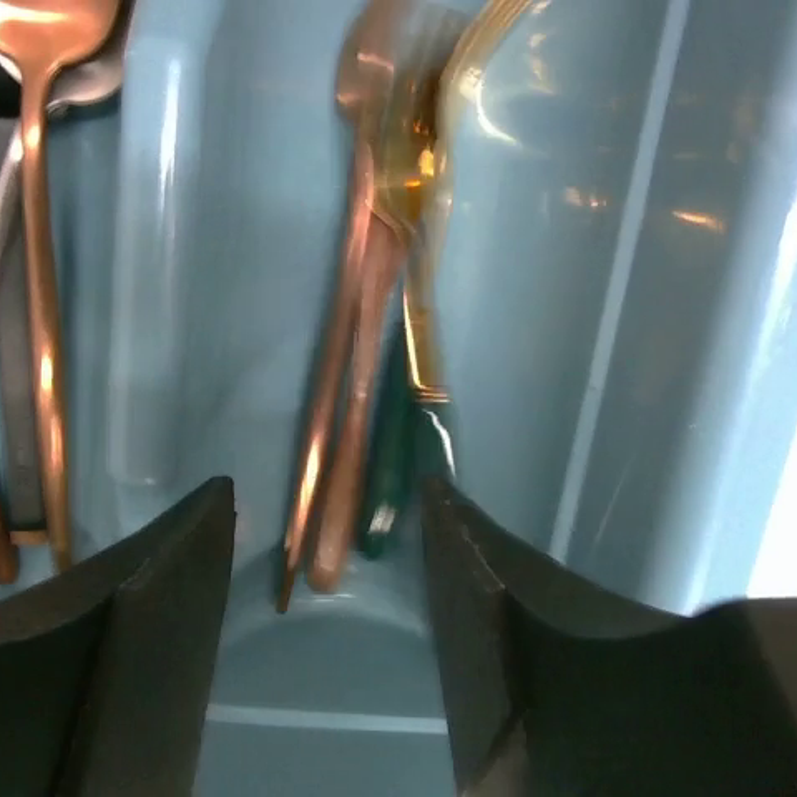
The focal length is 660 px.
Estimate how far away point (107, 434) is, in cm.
14.4
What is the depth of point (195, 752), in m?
0.108
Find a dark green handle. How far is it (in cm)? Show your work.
Pixel: (389, 480)
Opposite edges: (373, 441), (412, 446)
Apparent size = sqrt((412 - 373)^2 + (446 - 441)^2) = 39 px
Actual size: about 1.3 cm
Depth = focal length * actual size / apparent size = 660 * 1.3 / 39 = 22.0 cm
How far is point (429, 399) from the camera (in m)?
0.203
